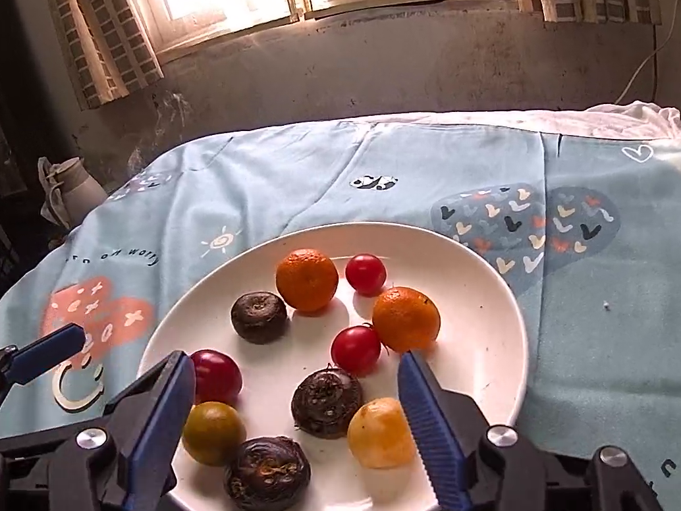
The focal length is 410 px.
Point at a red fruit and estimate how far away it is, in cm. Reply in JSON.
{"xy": [365, 272], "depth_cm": 29.6}
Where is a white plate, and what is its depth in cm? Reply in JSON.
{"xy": [350, 504], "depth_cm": 18.3}
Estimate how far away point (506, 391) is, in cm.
18.7
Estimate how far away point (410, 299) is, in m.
0.238
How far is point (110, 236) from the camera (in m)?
0.510
